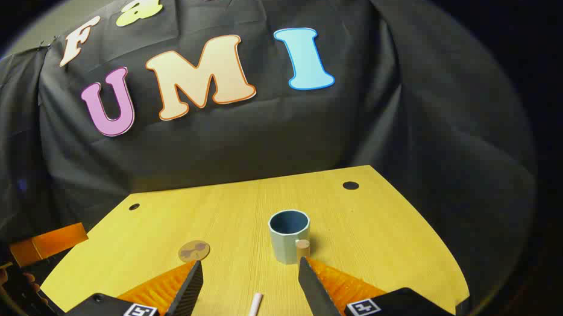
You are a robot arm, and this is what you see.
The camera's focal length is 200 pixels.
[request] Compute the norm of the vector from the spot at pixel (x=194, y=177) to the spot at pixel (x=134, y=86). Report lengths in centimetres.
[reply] 48.9
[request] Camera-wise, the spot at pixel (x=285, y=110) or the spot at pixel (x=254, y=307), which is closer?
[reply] spot at pixel (x=254, y=307)
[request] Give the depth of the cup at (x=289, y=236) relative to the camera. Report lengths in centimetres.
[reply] 29.4
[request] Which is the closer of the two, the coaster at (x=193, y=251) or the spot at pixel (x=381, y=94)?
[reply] coaster at (x=193, y=251)
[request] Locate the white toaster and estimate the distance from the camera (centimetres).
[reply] not in frame
